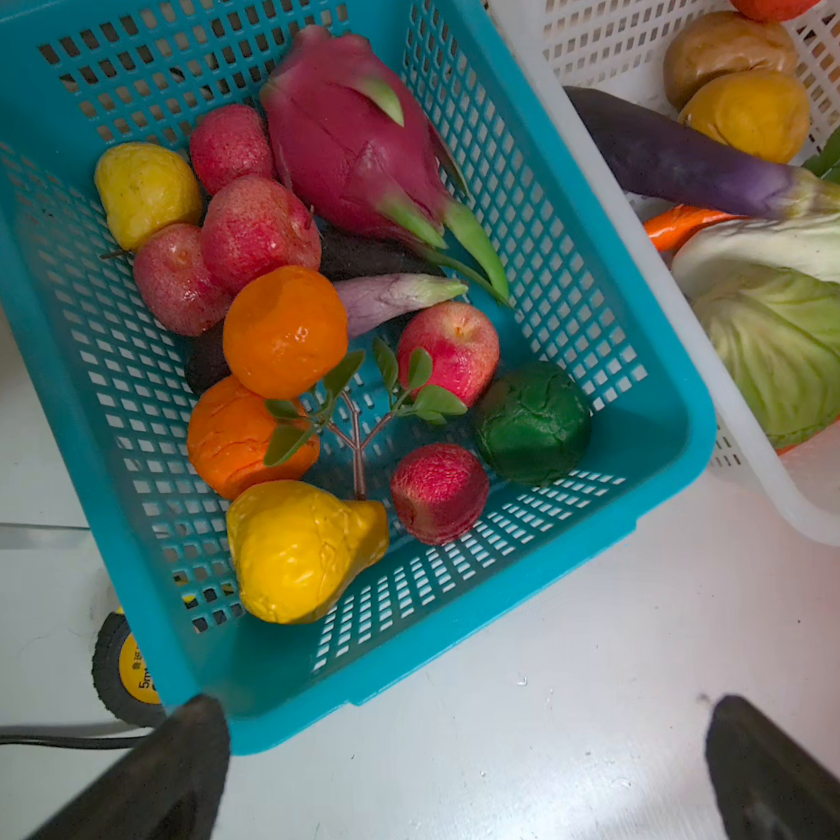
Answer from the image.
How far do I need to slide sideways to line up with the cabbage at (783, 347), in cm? 16.6 cm right to line up with the cabbage at (783, 347).
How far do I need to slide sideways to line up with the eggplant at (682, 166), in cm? 14.0 cm right to line up with the eggplant at (682, 166).
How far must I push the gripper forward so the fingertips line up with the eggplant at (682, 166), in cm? 29.0 cm or so.
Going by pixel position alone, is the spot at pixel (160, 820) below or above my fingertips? The spot at pixel (160, 820) appears below the fingertips in the photo.
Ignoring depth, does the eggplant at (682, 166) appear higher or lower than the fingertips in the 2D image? The eggplant at (682, 166) is higher in the 2D image.
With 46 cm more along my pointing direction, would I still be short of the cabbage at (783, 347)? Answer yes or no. no
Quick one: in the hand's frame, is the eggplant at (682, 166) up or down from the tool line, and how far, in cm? The gripper's vertical error to the eggplant at (682, 166), expressed in its own frame, is 9.3 cm up.
